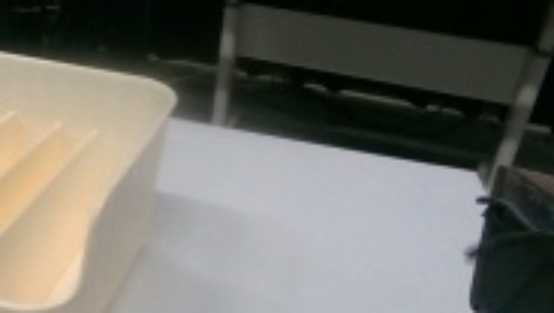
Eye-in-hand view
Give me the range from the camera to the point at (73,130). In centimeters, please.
That's 34.5 centimeters.
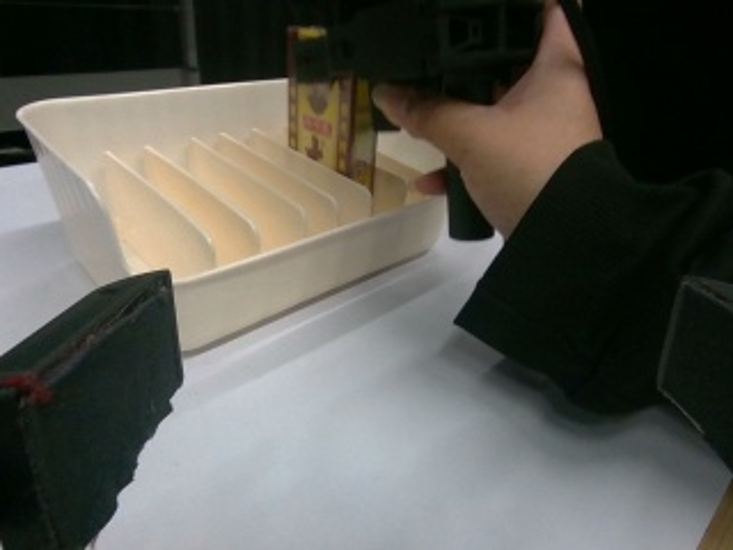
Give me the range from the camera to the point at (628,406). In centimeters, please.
That's 21.8 centimeters.
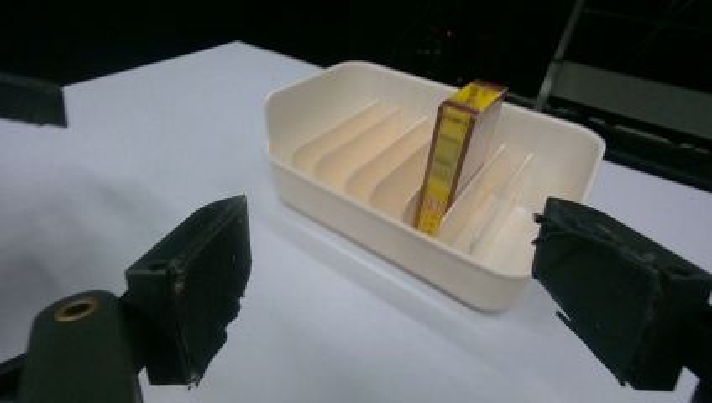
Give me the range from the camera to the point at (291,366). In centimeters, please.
That's 21.5 centimeters.
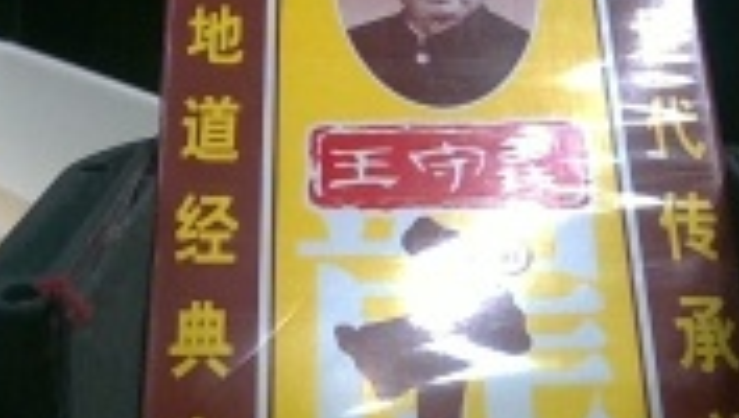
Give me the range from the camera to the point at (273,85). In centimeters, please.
That's 8.6 centimeters.
